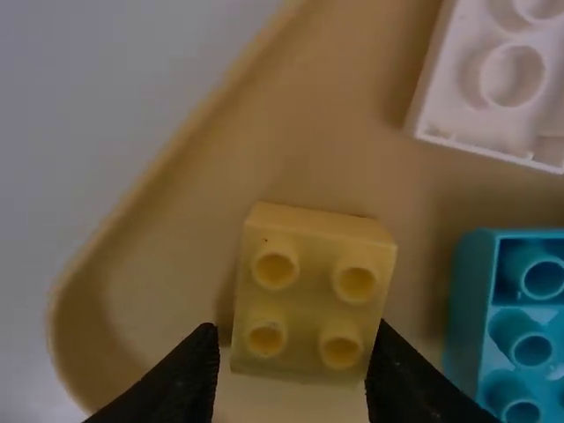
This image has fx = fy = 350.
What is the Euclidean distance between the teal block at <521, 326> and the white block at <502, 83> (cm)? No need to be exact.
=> 5 cm
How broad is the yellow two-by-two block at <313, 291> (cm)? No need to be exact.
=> 3 cm
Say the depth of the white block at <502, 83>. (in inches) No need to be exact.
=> 3 in
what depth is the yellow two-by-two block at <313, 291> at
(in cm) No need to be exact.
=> 7 cm
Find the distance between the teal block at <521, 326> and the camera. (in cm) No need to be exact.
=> 7 cm
